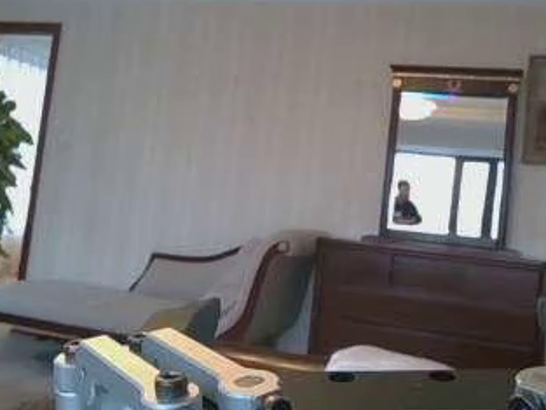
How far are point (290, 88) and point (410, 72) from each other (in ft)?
2.417

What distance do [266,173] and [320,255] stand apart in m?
0.786

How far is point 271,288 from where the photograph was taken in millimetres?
3421

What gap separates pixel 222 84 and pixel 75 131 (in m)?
1.051

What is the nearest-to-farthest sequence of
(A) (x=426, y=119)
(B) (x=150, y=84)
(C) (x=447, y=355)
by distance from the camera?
(C) (x=447, y=355), (A) (x=426, y=119), (B) (x=150, y=84)

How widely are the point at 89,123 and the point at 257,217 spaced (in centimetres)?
130.8

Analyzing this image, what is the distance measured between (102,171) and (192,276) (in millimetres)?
965

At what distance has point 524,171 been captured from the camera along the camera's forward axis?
359.4cm

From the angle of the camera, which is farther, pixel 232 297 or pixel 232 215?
pixel 232 215

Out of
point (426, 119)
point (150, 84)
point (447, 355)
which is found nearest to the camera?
point (447, 355)

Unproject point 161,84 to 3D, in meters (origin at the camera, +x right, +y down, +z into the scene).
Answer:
(-0.694, -0.763, 4.365)

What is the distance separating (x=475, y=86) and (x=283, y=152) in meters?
1.171

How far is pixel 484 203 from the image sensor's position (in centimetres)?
364.3

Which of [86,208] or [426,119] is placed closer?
[426,119]

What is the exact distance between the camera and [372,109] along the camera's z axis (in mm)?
3893

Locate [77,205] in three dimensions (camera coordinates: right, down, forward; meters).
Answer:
(-1.233, -0.011, 4.534)

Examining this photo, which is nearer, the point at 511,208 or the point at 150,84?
the point at 511,208

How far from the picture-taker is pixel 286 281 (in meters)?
3.553

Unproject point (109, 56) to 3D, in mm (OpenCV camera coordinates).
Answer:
(-1051, -965, 4503)

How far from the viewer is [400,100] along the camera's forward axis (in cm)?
380.6

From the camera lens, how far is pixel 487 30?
367.9 cm

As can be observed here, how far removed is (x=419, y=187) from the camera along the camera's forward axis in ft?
12.357

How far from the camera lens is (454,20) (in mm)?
3743
